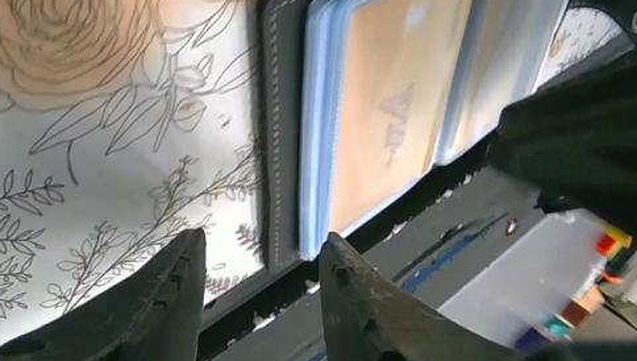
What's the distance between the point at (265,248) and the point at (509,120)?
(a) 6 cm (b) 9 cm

b

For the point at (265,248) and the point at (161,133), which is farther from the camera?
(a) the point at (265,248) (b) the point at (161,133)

a

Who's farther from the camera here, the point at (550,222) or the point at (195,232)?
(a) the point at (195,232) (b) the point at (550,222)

b

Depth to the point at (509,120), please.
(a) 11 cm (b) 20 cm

b

